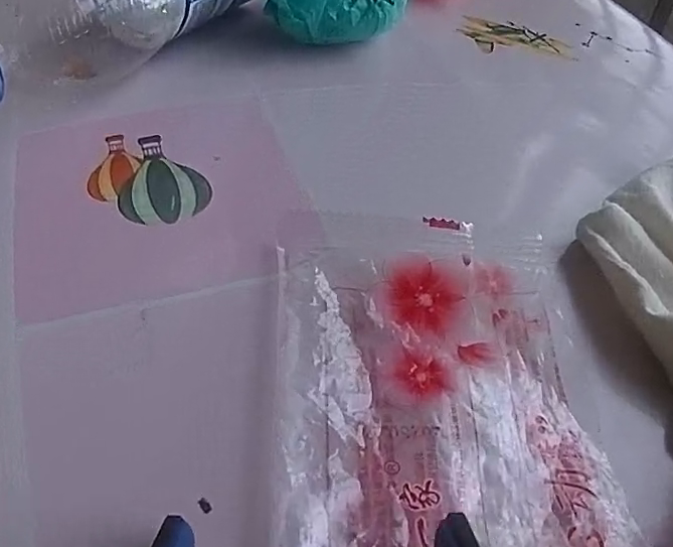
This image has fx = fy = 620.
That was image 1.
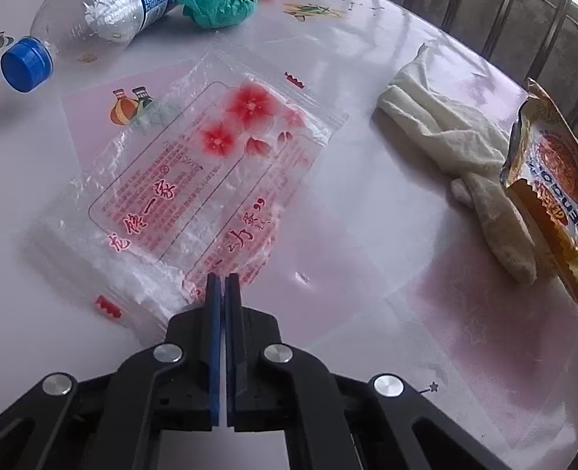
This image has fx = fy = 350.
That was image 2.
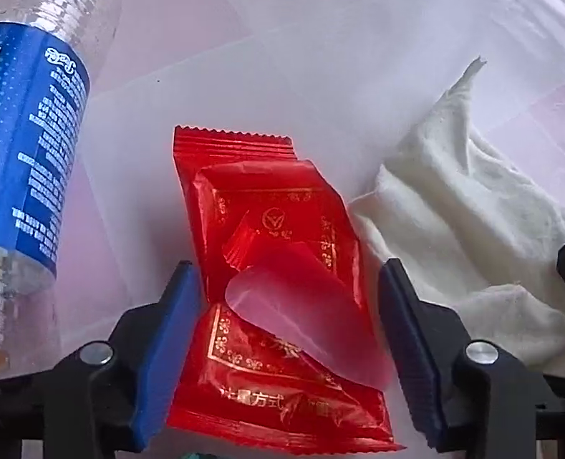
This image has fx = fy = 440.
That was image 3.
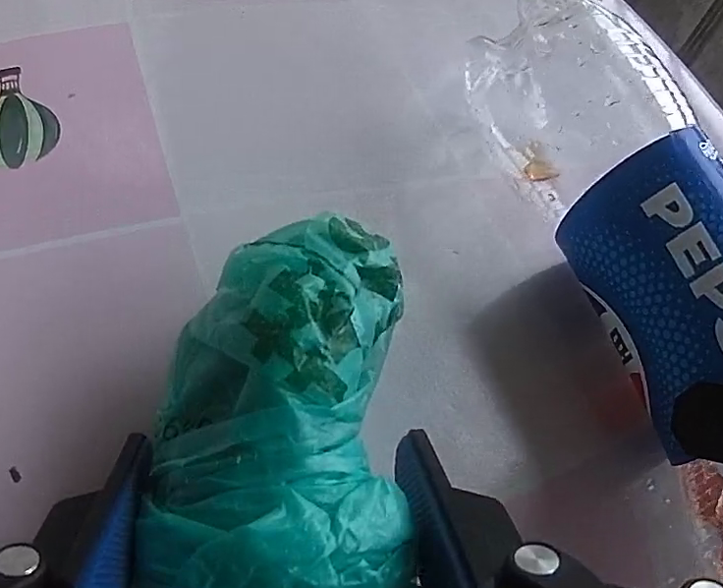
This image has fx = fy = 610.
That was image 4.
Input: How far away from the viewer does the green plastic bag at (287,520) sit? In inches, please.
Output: 3.2 inches
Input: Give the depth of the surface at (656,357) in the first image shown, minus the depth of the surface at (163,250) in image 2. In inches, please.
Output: 1.6 inches
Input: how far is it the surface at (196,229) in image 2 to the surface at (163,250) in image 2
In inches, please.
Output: 0.6 inches
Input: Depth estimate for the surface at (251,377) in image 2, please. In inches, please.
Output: 3.0 inches
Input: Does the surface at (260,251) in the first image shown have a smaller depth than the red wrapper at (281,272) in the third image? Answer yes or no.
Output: no
